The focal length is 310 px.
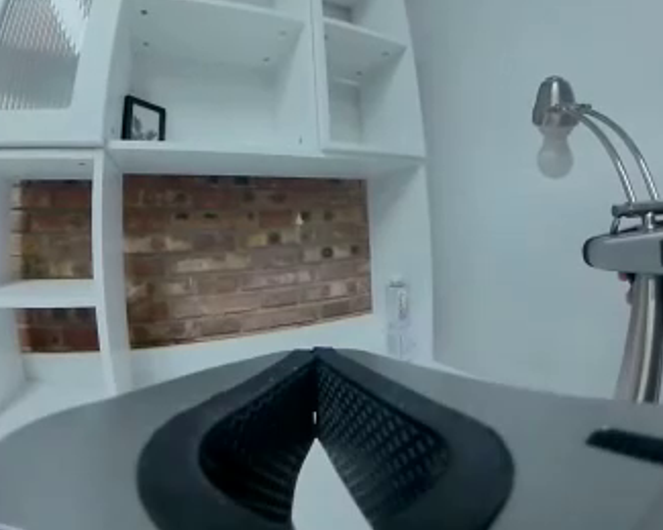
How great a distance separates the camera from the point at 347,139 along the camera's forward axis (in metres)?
0.876

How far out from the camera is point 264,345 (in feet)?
2.678

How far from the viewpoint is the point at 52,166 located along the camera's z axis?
1.325 feet

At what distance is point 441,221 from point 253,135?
28.90 inches

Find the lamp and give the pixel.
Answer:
(641, 288)

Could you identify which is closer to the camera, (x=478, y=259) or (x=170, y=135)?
(x=170, y=135)

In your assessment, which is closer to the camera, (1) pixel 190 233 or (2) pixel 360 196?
(1) pixel 190 233

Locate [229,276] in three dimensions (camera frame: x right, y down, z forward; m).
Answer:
(-0.275, 0.036, 0.821)

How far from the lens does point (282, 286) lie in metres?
0.900

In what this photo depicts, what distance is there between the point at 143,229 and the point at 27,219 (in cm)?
30.3

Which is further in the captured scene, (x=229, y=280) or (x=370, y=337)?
(x=370, y=337)

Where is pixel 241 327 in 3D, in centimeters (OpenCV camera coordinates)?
(-24.6, 17.9, 85.4)

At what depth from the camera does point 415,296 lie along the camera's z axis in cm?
81.7

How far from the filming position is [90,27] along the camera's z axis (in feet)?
1.075

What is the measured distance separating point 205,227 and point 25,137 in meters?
0.481

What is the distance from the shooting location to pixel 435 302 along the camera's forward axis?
1.189m

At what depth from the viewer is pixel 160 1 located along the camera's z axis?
0.396 m

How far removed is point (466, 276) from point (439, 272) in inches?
4.70
